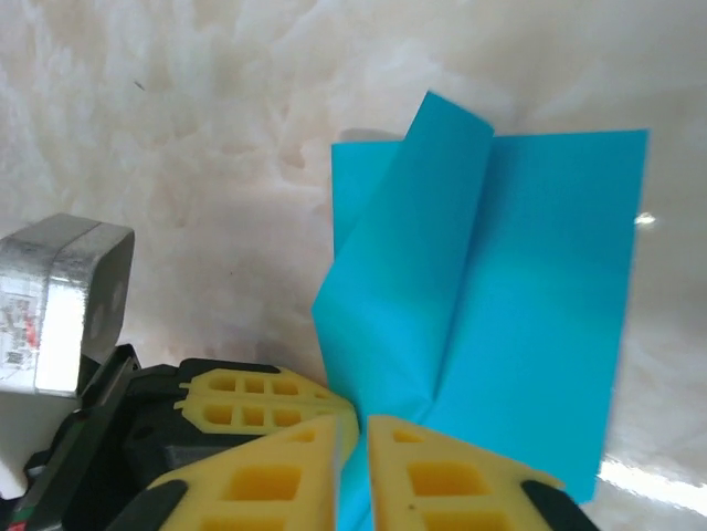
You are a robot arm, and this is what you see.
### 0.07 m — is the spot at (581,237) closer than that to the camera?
Nope.

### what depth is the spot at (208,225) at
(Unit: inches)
About 8.1 in.

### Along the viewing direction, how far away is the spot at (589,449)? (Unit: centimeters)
About 12.1 cm.

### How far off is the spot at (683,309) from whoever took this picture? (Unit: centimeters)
About 10.4 cm.

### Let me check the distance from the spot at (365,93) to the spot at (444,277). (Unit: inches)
About 2.6 in.

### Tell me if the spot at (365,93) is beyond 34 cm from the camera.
Nope.

